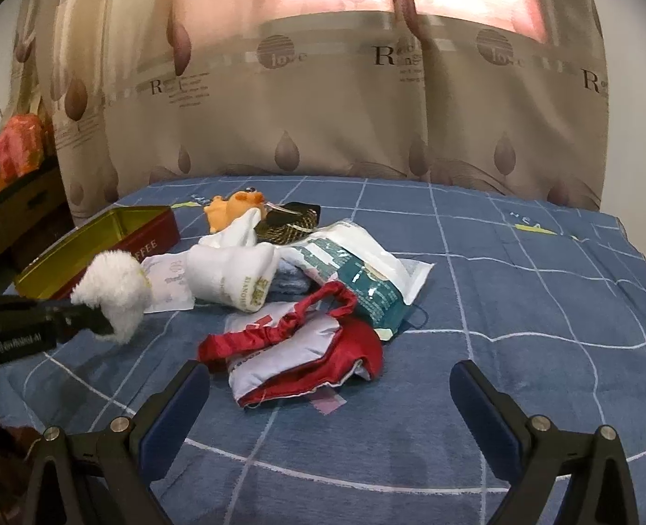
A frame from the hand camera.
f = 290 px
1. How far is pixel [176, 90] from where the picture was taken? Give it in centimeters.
51.7 centimeters
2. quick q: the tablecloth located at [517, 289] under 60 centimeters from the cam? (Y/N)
Y
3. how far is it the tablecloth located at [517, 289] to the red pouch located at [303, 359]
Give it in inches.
9.1 inches
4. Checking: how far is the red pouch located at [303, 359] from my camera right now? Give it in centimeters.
15.5 centimeters
